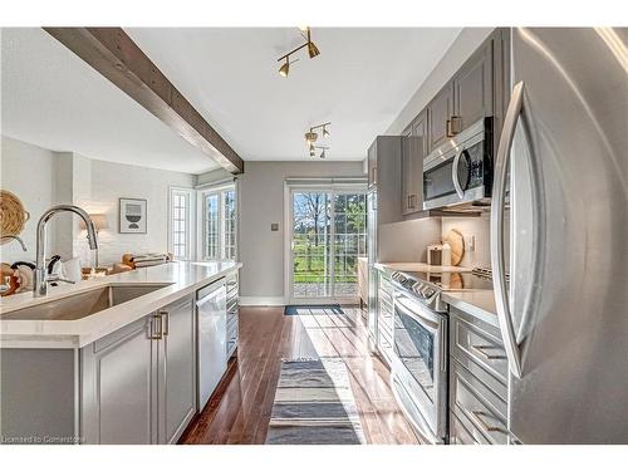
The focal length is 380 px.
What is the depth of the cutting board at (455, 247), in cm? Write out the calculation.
Endpoints: (451, 228), (460, 263)
Physical size ≈ 32.0 cm
Size in the image = √((460 - 451)² + (263 - 228)²) = 36 px
Depth = focal length · physical size / size in the image = 380 · 32.0 / 36 = 337.8 cm
